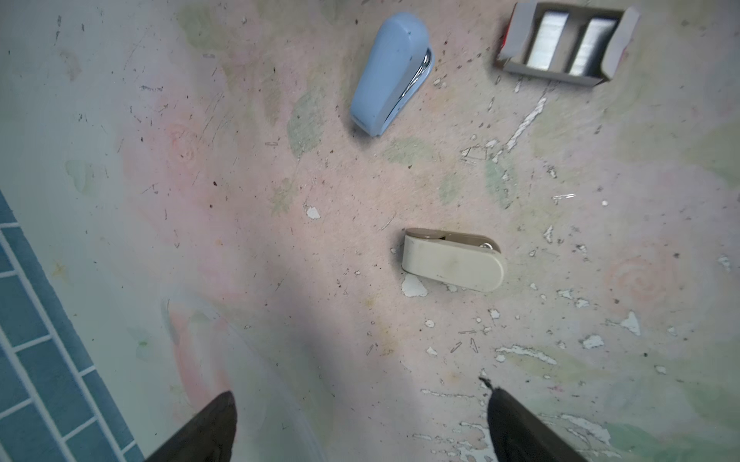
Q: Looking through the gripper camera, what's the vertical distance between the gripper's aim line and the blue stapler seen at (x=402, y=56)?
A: up by 11.3 centimeters
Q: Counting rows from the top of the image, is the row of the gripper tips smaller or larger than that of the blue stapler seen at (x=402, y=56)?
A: larger
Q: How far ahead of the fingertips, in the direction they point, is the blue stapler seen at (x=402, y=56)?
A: 10.8 centimeters
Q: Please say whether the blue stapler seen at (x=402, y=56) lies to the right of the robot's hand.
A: yes
